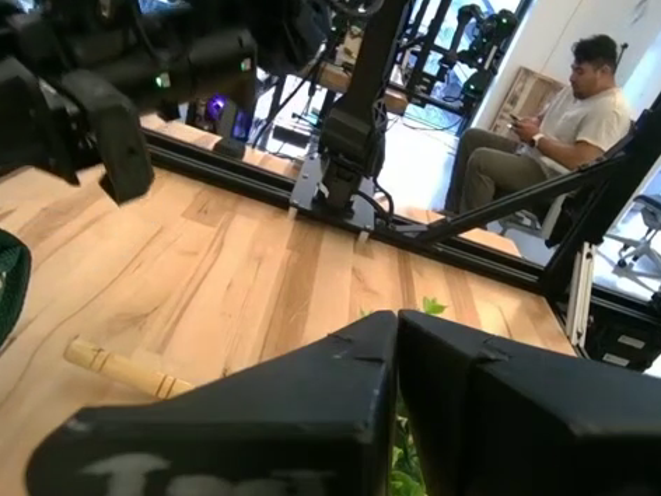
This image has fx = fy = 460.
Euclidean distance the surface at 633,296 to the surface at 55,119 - 860 mm.
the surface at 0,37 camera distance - 246 mm.
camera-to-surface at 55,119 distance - 236 mm.
